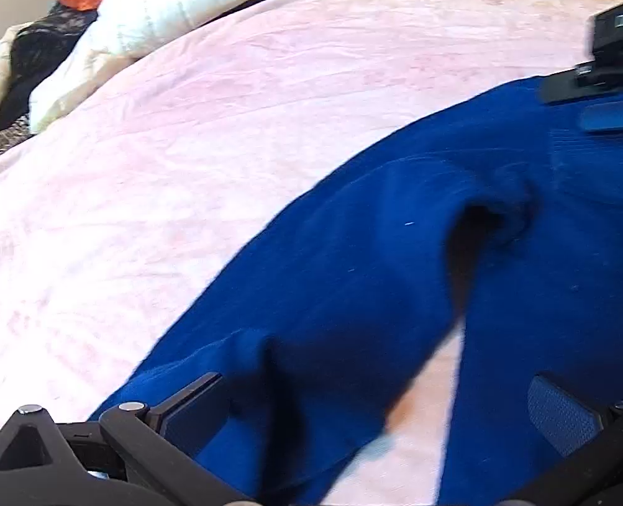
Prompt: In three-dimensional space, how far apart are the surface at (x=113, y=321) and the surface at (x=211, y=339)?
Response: Somewhere around 7.1 cm.

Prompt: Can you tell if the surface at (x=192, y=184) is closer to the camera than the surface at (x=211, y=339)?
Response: No.

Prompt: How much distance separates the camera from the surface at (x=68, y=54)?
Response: I'd say 77.0 cm.

